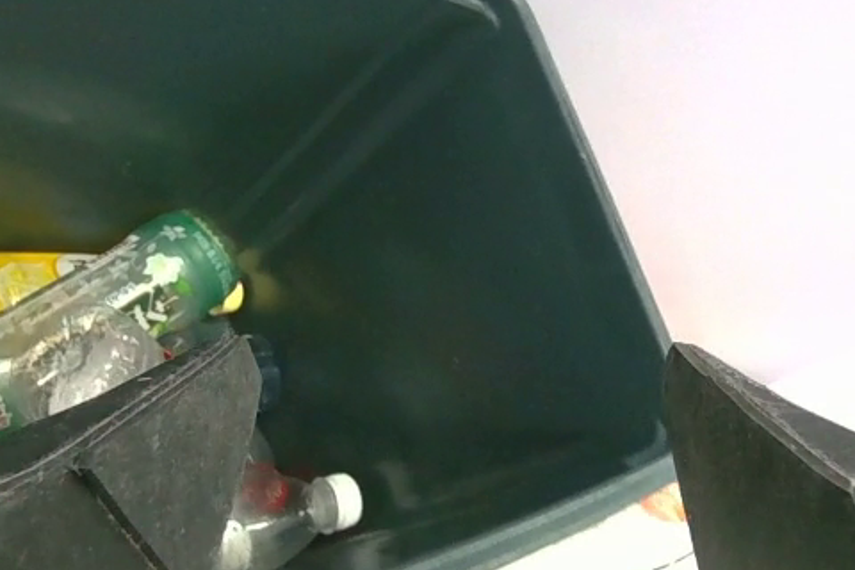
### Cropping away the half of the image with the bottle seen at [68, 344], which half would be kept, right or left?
right

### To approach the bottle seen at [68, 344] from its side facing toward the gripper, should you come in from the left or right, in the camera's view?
right

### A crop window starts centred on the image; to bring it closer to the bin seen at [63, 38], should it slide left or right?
left

